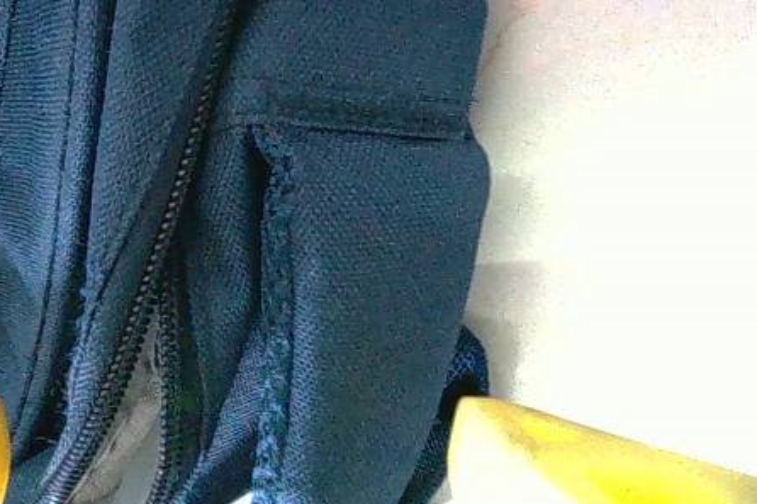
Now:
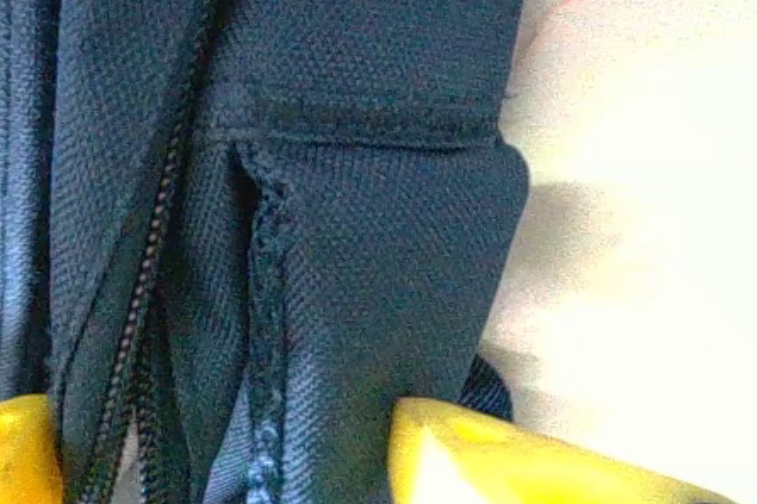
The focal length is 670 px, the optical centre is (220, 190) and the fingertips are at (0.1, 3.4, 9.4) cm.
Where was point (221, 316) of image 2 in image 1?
[235, 273]
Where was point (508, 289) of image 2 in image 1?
[480, 262]
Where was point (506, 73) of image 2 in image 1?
[473, 79]
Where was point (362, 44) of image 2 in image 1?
[352, 48]
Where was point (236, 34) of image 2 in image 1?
[252, 39]
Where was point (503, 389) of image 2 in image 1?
[480, 347]
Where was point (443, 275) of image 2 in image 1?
[428, 249]
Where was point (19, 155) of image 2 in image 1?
[77, 135]
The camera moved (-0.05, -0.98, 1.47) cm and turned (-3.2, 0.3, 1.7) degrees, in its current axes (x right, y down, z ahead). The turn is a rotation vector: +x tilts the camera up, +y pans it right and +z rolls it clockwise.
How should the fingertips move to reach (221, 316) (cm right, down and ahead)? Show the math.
Match in image 1: (235, 273)
Lens distortion: small
Without the rotation = (235, 273) rotated by (3.2, -0.3, -1.7) degrees = (233, 235)
Disparity in y = 235 - 316 = -81 px
Pixels from centre = 235 - 190 = 45 px
Depth = (focal length × move down - pixels from centre × move ahead) / disparity = (670 × (-0.98) - 45 × 1.47) / (-81) = (-656.6 - 66.15) / (-81) = -722.75 / (-81) = 8.9 cm
Right of the camera = (x - centre x) × depth / focal length = (221 - 220) × 8.9 / 670 = 0.0 cm
Down from the camera = (y - centre y) × depth / focal length = (316 - 190) × 8.9 / 670 = 1.7 cm
Offset = (right, down, depth) - fingertips = (0.0, 1.7, 8.9) - (0.1, 3.4, 9.4) = (-0.1, -1.7, -0.5) cm
Between the fingers? maybe
